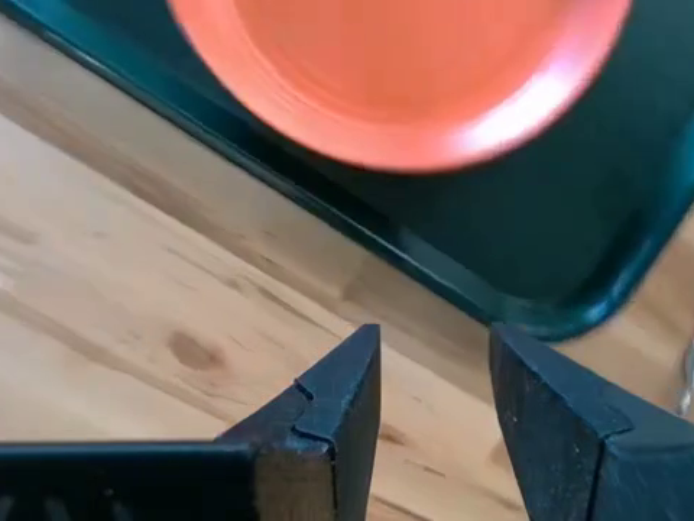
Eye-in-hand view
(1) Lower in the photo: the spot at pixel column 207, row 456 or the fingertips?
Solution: The spot at pixel column 207, row 456.
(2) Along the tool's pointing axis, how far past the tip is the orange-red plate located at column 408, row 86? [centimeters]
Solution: 19.8 centimeters.
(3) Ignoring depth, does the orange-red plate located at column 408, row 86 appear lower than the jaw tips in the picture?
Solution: No.
